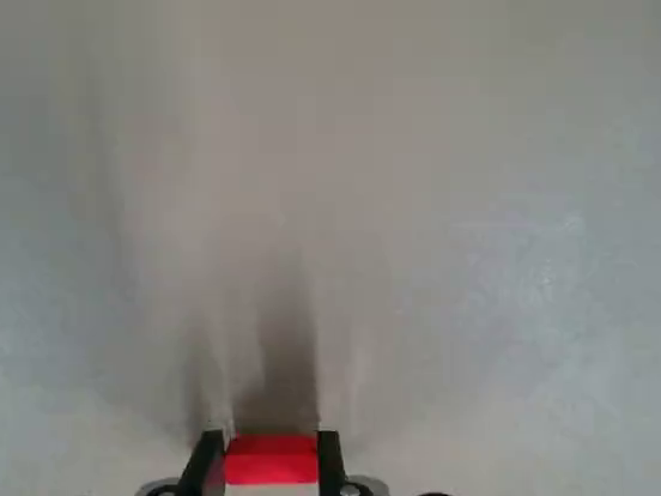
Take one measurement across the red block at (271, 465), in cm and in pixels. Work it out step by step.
Physical size ≈ 1.7 cm
Endpoints: (271, 434), (271, 485)
Size in the image = 485 - 434 = 51 px
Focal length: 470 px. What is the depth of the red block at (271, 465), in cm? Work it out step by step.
Distance = focal length · physical size / size in the image = 470 · 1.7 / 51 = 15.7 cm
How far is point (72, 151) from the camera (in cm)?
14.8
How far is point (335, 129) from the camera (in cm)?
14.5
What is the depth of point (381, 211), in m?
0.150
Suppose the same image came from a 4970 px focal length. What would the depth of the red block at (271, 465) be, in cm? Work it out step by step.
Distance = focal length · physical size / size in the image = 4970 · 1.7 / 51 = 165.7 cm
